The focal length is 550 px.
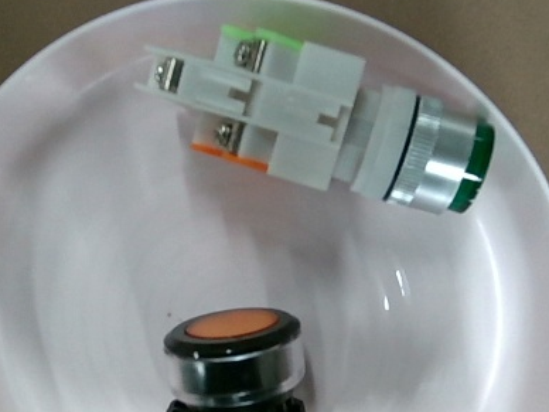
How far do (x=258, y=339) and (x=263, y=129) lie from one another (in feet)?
0.16

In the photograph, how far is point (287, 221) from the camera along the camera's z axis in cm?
16.1

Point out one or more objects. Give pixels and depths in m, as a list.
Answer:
- orange switch (234, 388): 0.124 m
- green pushbutton switch (314, 126): 0.122 m
- pink plate (45, 282): 0.170 m

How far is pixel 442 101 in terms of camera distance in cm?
13.6

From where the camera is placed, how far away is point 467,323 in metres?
0.15

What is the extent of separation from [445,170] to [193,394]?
78mm

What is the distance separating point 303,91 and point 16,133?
0.09 metres

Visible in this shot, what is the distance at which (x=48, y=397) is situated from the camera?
0.17 m

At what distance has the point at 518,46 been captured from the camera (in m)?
0.15

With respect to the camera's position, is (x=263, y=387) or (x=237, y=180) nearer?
(x=263, y=387)

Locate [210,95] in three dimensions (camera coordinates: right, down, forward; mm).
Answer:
(-14, -24, 124)

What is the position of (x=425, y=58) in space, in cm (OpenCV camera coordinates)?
(3.6, -3.5, 13.4)

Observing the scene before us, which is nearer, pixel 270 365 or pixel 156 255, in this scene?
pixel 270 365

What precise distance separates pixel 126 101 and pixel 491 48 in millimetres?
102

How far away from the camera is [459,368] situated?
0.515 ft

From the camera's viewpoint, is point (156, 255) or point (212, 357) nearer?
point (212, 357)

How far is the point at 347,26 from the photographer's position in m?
0.14

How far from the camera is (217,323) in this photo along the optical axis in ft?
0.46
